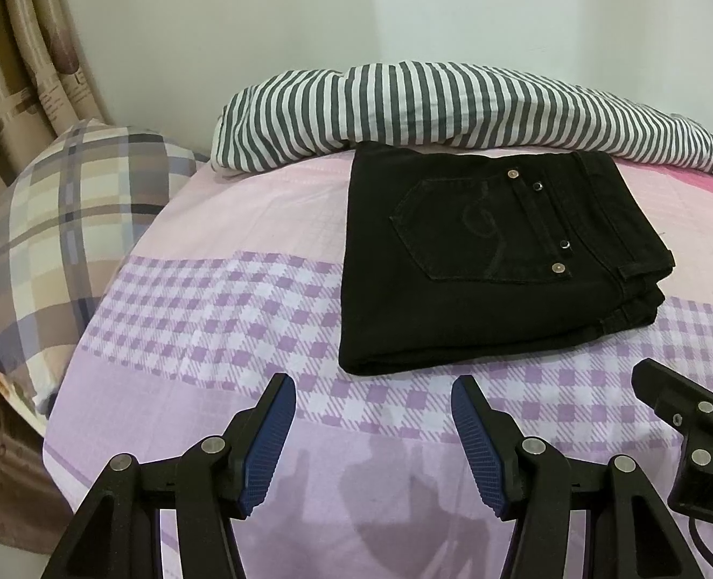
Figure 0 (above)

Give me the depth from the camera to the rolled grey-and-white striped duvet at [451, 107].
12.9 inches.
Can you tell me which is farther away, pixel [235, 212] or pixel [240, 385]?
Pixel [235, 212].
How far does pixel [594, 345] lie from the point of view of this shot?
7.8 inches.
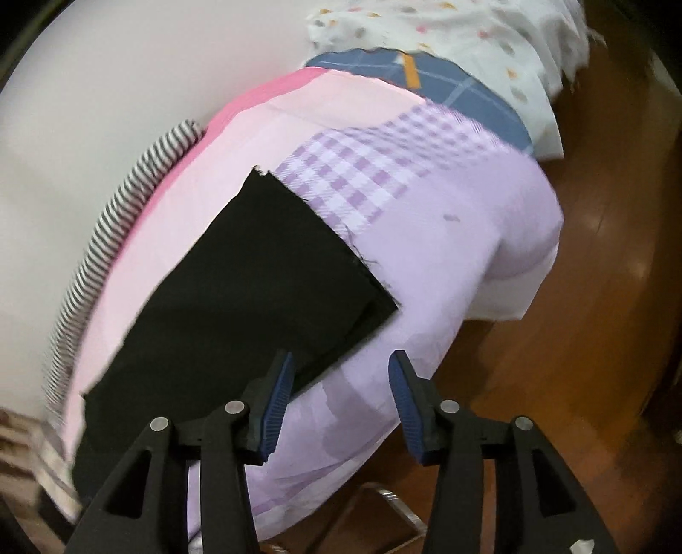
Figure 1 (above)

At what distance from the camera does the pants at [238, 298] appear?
7.8 inches.
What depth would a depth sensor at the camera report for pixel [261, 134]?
11.9 inches.
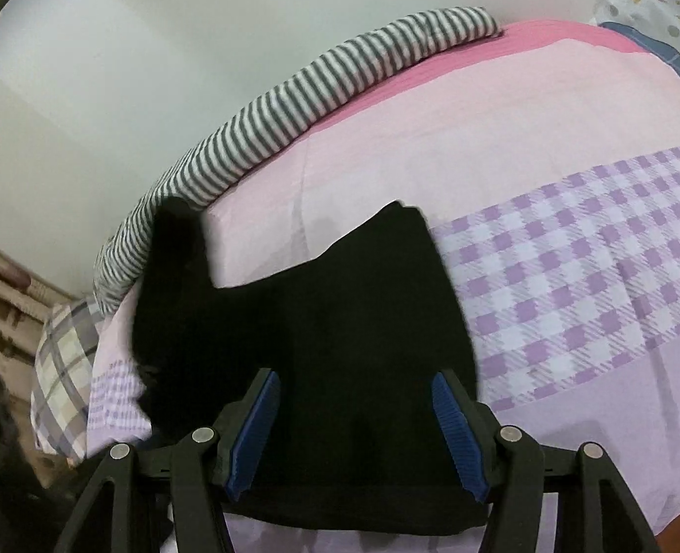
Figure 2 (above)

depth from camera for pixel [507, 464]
2.2 inches.
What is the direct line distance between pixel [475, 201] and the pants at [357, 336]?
5.3 inches.
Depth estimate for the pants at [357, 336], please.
8.0 inches.
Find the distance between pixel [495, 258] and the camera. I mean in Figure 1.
6.0 inches.
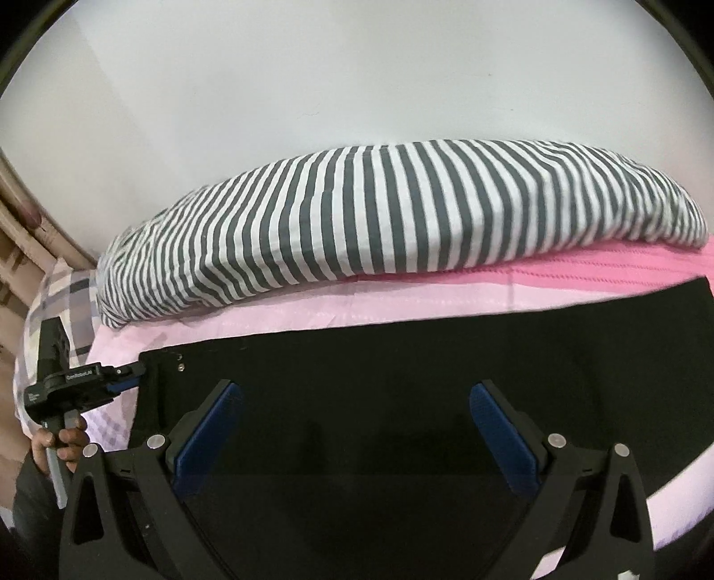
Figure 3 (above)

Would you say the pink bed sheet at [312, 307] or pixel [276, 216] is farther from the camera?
The pink bed sheet at [312, 307].
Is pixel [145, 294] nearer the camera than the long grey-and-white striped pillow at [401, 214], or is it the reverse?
The long grey-and-white striped pillow at [401, 214].
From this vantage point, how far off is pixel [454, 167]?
8.2 inches.
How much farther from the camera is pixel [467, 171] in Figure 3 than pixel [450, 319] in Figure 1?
2.4 inches.
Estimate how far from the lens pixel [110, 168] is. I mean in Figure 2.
21.3 inches.
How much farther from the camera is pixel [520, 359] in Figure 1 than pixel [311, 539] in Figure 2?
15.7 inches.
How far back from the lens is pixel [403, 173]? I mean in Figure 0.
11.2 inches.
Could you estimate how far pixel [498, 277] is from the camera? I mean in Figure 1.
7.2 inches.
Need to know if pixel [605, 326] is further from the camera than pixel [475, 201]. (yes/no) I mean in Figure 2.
No.
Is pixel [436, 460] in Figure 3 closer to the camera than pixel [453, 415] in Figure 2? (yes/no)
No.
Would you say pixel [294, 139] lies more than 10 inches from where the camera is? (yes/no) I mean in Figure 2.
Yes.
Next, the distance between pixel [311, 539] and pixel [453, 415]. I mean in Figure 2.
6.4 inches.
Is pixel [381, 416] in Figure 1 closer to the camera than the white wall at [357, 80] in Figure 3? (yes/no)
Yes.
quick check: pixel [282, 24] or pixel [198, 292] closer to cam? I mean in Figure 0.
Pixel [198, 292].
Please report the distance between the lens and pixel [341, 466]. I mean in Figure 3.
6.7 inches.
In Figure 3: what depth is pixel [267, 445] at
7.6 inches.
